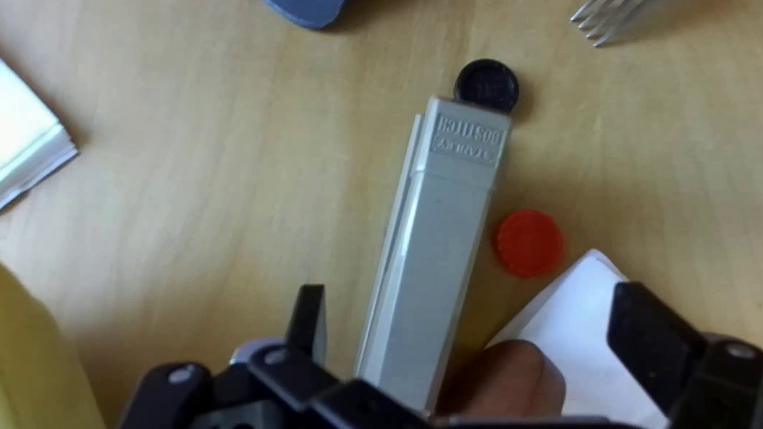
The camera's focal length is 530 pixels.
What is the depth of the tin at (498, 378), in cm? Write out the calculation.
Physical span ~ 4.8 cm
Endpoints: (453, 378), (563, 380)
Span in pixels = sqrt((563 - 453)**2 + (380 - 378)**2) = 110 px
Distance from the camera = focal length * physical span / span in pixels = 530 * 4.8 / 110 = 23.1 cm
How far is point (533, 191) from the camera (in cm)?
26.5
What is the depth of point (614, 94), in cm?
27.5
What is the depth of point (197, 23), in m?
0.27
